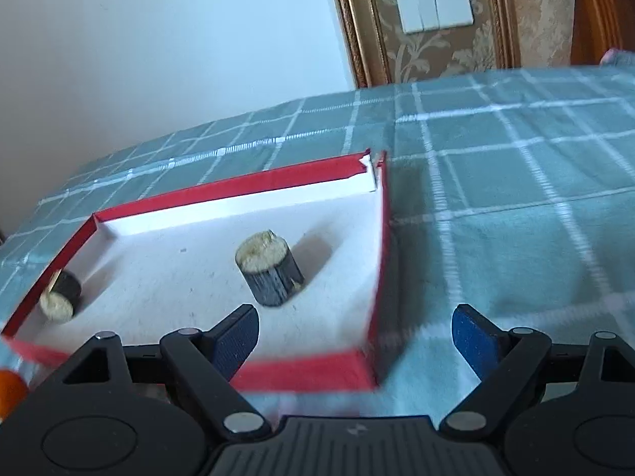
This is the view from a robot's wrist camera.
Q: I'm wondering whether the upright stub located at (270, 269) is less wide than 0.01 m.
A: No
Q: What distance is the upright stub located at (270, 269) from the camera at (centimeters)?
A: 21.7 cm
